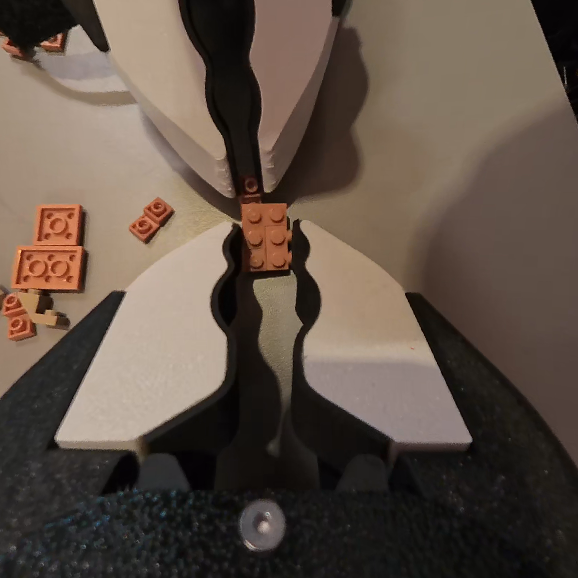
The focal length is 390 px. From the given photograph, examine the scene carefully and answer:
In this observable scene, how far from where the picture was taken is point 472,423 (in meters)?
0.069

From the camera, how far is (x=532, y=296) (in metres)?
0.150

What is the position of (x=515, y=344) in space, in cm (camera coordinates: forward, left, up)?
(14.7, -8.0, -1.9)

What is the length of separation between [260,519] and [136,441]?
0.076ft

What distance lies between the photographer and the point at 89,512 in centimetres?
5.1

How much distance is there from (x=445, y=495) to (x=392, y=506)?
0.41 inches

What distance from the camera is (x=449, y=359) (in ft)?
0.262

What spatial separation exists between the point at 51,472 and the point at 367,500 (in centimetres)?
4.6

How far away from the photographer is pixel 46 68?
152 millimetres

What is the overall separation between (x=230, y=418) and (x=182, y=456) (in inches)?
0.43

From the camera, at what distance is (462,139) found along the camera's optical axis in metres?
0.157

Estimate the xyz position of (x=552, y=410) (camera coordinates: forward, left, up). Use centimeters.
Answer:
(14.5, -9.0, -4.1)

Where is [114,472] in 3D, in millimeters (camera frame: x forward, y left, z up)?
(59, 26, -27)

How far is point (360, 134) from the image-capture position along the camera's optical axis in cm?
15.5

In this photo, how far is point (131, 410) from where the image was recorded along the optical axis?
67 mm

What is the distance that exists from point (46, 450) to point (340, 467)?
1.98 inches

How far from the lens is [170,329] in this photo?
0.271 ft
